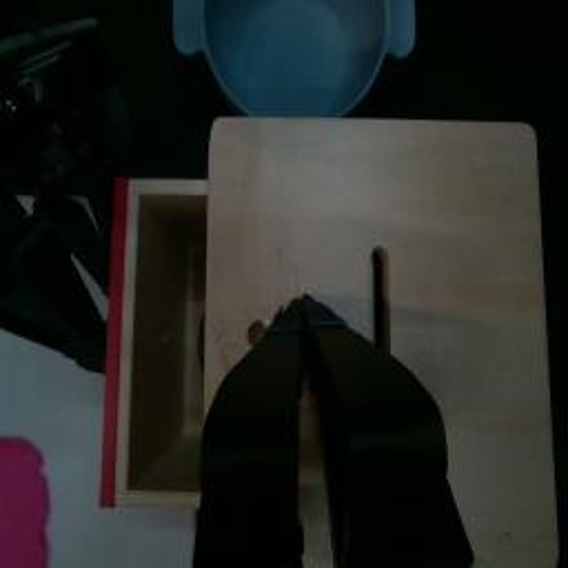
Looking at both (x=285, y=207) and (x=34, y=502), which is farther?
(x=34, y=502)

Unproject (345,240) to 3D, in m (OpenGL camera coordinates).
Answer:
(0.024, 0.013, -0.137)

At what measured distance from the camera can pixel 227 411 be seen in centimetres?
7.7

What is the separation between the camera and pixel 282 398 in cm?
8.1

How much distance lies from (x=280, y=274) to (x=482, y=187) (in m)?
0.085

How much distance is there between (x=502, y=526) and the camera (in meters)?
0.135

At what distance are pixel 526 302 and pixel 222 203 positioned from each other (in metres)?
0.125

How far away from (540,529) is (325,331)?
0.109m

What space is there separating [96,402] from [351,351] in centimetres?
20.2

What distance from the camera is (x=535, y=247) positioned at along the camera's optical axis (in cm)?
13.8

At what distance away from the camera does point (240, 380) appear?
8.7cm

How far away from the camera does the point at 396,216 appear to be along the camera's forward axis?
138 millimetres

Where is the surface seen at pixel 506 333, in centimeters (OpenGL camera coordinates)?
(8.9, -1.5, -13.7)

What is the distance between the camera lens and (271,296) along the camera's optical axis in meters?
0.136

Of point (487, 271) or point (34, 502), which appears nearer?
point (487, 271)

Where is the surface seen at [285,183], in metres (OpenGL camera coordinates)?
(0.001, 0.030, -0.138)

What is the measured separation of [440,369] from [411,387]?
0.206ft

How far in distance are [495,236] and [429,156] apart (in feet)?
0.118

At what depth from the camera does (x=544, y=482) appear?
0.135 meters

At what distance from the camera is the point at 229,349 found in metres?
0.135

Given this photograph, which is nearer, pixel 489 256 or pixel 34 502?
pixel 489 256
